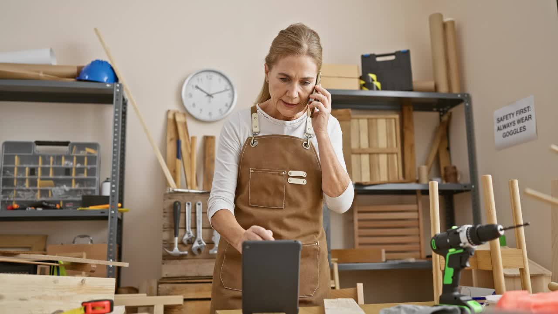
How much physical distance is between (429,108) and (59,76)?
8.28 feet

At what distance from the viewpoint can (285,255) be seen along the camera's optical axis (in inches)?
39.4

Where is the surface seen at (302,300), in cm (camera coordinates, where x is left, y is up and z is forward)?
(-7, -42, 148)

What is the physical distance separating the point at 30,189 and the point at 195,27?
5.08ft

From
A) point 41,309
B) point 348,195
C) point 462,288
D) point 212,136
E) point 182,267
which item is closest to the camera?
point 41,309

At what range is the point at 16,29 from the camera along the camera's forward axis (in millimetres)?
3402

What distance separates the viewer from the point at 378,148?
3324mm

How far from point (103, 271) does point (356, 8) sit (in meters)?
2.55

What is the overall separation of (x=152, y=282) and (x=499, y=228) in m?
2.58

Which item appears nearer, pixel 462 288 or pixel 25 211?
pixel 462 288

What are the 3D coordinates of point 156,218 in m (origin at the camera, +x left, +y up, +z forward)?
(0.82, -0.41, 3.36)

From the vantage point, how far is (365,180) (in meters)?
3.23

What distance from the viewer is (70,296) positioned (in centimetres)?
125

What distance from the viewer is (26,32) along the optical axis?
3.41 meters

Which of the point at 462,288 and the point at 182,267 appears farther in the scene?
the point at 182,267

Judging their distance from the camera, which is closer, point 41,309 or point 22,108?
point 41,309

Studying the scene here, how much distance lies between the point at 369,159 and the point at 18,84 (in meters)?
2.23

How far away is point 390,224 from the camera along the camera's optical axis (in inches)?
134

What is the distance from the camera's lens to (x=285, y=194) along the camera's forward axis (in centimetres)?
159

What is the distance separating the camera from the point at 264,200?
159 centimetres

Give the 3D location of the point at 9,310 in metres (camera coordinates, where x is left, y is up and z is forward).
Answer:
(0.67, -0.38, 1.23)

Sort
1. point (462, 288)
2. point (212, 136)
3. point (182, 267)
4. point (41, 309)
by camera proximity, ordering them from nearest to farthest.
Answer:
point (41, 309) < point (462, 288) < point (182, 267) < point (212, 136)

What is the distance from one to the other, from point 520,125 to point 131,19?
2.62 meters
